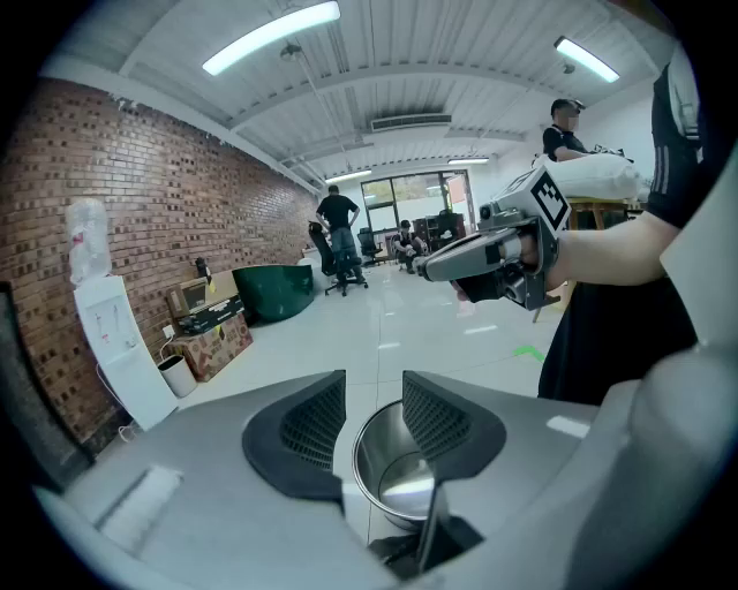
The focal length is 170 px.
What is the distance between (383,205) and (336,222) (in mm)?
3064

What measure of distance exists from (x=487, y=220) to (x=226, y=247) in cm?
240.5

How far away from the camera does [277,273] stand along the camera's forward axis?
1.705 metres

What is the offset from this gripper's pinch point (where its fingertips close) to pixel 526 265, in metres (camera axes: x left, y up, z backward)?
(-0.172, 0.080, -0.054)

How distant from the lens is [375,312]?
1.653 metres

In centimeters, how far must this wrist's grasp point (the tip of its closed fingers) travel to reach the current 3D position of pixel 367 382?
80.6

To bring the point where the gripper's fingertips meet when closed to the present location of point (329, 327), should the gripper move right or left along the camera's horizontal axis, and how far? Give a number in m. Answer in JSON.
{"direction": "left", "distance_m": 0.392}

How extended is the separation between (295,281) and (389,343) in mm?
1455

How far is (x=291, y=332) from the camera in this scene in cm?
152.5

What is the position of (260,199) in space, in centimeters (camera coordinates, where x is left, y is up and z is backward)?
(179.4, 142.0, -232.1)

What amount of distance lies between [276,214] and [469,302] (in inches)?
128.23

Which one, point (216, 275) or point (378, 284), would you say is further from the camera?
point (378, 284)

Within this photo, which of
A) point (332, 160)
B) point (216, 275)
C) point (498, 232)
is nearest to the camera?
point (498, 232)

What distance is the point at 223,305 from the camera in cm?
118.7

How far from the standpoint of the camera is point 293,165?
3.100 metres

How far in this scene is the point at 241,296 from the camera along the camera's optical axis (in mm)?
1672

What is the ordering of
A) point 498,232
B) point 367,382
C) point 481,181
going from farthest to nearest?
point 481,181 > point 367,382 > point 498,232

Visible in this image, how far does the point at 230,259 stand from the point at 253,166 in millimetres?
1677

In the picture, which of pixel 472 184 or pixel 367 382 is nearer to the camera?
pixel 367 382

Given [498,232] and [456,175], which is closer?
[498,232]

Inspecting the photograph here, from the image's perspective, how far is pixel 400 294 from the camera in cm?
204.7

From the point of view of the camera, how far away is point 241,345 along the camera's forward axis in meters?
1.286

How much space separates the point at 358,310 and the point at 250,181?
2.544 meters

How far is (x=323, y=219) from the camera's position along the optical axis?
2.789 meters

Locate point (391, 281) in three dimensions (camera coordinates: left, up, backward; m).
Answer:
(-0.296, 0.111, -2.719)

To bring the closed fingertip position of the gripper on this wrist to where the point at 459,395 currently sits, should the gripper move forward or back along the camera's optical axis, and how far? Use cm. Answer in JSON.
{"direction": "back", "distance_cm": 4.9}

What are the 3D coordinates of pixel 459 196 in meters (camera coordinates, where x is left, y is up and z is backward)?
(-2.916, 3.110, -5.113)
